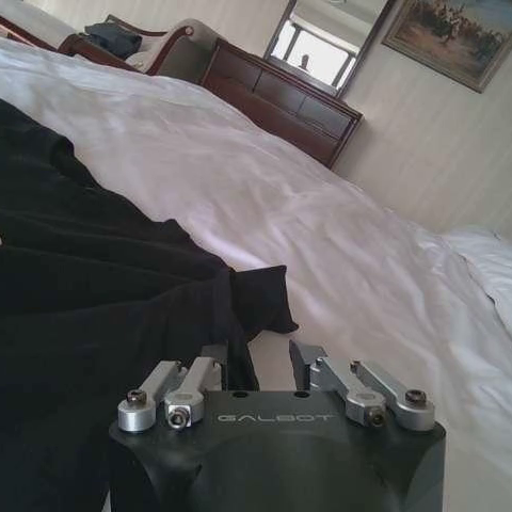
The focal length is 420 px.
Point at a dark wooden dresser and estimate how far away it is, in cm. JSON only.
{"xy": [284, 106], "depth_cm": 291.7}
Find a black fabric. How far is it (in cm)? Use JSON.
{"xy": [121, 42], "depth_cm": 310.3}
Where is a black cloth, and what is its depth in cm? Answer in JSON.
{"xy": [49, 296], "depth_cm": 24.4}
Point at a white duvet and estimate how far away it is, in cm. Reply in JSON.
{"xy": [381, 290], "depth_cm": 56.1}
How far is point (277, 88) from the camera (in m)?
2.90
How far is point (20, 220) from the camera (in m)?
0.28
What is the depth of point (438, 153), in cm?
313.5
